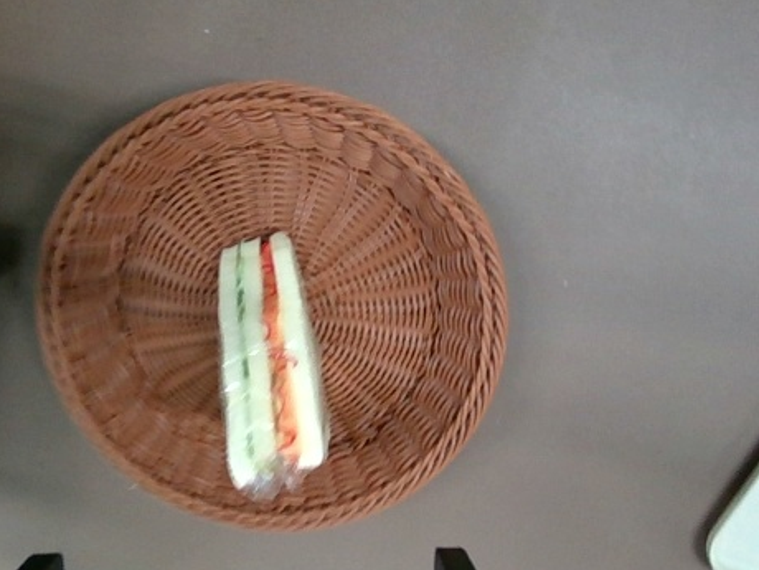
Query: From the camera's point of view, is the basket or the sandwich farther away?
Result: basket
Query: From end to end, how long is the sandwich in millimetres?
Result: 152
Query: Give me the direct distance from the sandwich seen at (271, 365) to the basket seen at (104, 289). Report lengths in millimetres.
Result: 139
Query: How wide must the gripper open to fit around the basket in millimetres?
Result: 289
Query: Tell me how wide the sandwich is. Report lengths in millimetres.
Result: 57
